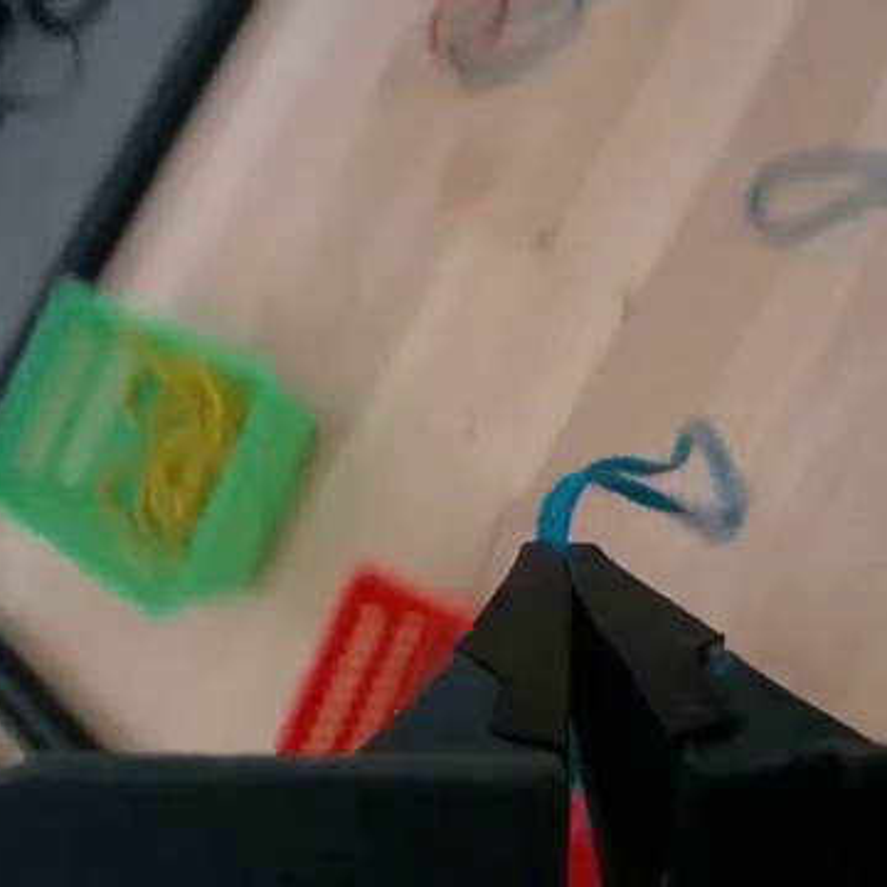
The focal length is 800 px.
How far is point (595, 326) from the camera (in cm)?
34.0
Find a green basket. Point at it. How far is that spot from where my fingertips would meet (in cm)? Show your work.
Where the fingertips would meet: at (553, 591), depth ≈ 11.0 cm
Green basket: at (141, 444), depth ≈ 42.2 cm
Ahead = object depth - fingertip depth = 42.2 - 11.0 = 31.2 cm
Right of the fingertips ≈ -18.9 cm
Down from the fingertips ≈ -2.3 cm
Straight-line distance = √(ahead² + right² + down²) = √(31.2² + (-18.9)² + (-2.3)²) = 36.6 cm
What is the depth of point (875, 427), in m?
0.290
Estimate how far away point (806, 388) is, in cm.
30.2
